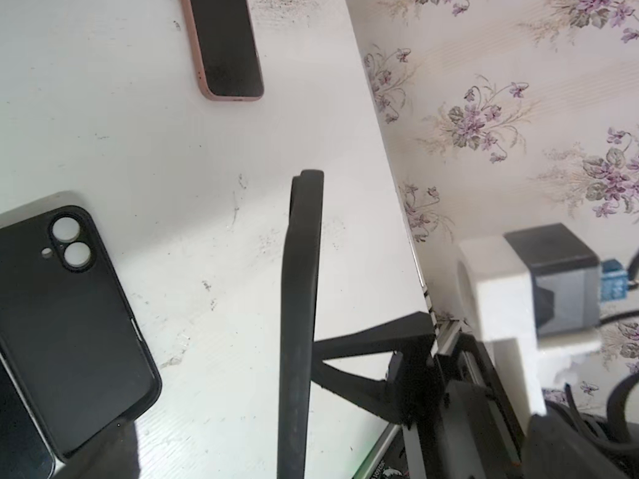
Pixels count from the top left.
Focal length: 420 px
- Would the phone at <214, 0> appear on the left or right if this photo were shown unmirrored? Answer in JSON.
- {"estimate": "left"}
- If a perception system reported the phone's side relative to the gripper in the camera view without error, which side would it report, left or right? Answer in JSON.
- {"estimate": "left"}
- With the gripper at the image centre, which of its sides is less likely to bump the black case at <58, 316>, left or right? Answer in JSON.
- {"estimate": "right"}
